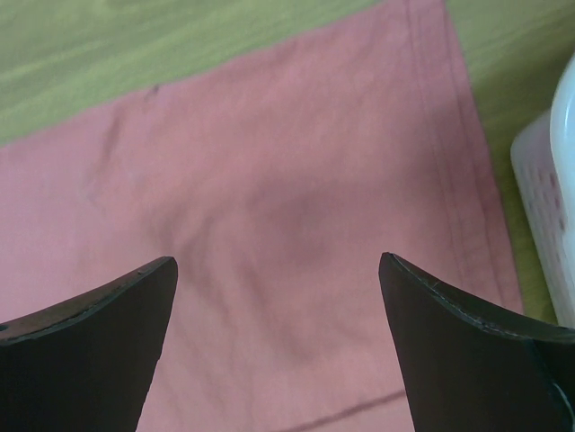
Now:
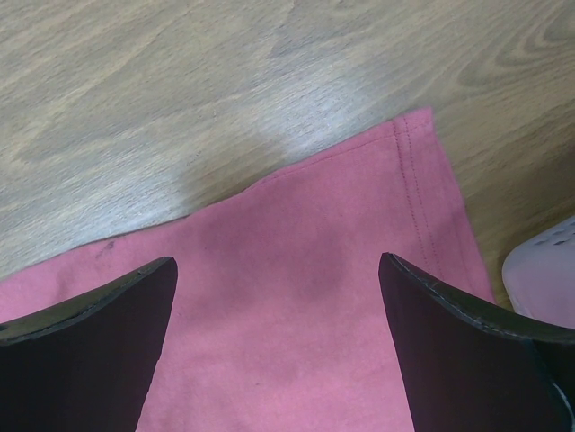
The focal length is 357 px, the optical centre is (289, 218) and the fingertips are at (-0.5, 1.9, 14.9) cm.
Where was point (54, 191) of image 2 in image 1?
[130, 34]
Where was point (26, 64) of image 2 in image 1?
out of view
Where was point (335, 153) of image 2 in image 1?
[350, 19]
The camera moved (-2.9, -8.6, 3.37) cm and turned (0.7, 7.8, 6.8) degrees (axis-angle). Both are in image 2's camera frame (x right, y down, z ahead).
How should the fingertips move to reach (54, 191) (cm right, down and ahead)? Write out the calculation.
Match in image 1: (130, 34)
Lens distortion: small
Without the rotation = (130, 34) rotated by (-0.7, -7.8, -6.8) degrees = (46, 50)
Shift in y = 50 − 191 = -141 px
Pixels from centre = 50 − 218 = -168 px
Depth = (focal length × move down − pixels from centre × move ahead) / shift = (357 × (-8.6) − (-168) × 3.37) / (-141) = (-3070.2 − (-566.16)) / (-141) = -2504.04 / (-141) = 17.8 cm
Right of the camera ≈ -11.9 cm
Down from the camera ≈ -1.4 cm
Offset = (right, down, depth) − fingertips = (-11.9, -1.4, 17.8) − (-0.5, 1.9, 14.9) = (-11.4, -3.3, 2.9) cm
Between the fingers? no
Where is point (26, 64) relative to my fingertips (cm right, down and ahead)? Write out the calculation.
Match in image 1: out of view, so can't triangulate
Depth ≈ 16.6 cm
Right of the camera ≈ -12.4 cm
Down from the camera ≈ -7.3 cm
Offset = (right, down, depth) − fingertips = (-12.4, -7.3, 16.6) − (-0.5, 1.9, 14.9) = (-11.9, -9.2, 1.7) cm
Between the fingers? no
